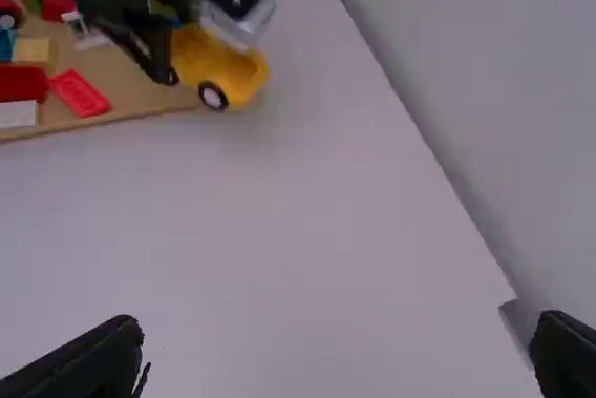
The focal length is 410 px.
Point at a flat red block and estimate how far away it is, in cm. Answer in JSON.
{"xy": [79, 93], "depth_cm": 43.2}
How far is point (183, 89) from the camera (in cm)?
47.8
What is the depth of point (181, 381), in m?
0.325
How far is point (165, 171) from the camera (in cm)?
42.1
